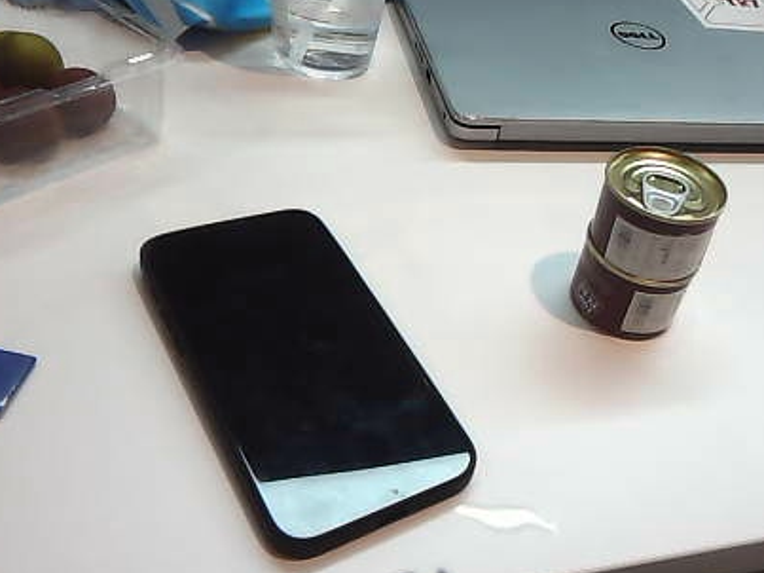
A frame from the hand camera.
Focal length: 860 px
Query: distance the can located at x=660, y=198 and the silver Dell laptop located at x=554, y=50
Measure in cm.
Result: My estimate is 22.9 centimeters.
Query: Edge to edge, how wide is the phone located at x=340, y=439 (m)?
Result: Somewhere near 0.083 meters.
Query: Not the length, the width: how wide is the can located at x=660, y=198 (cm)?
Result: The can located at x=660, y=198: about 4.9 centimeters.
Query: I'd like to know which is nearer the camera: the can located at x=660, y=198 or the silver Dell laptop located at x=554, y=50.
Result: The can is closest.
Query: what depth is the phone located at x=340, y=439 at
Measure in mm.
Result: That's 317 millimeters.
